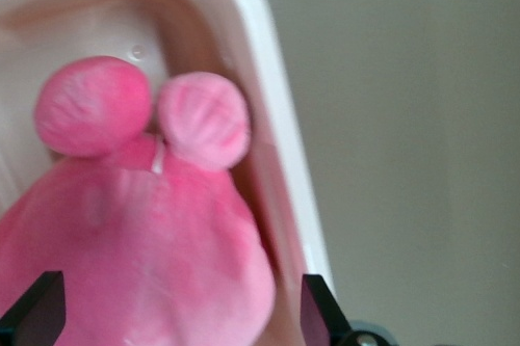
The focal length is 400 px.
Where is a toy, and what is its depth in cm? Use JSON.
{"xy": [140, 214], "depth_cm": 20.4}
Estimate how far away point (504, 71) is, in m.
0.372
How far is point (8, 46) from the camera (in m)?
0.279
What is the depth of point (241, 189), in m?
0.284
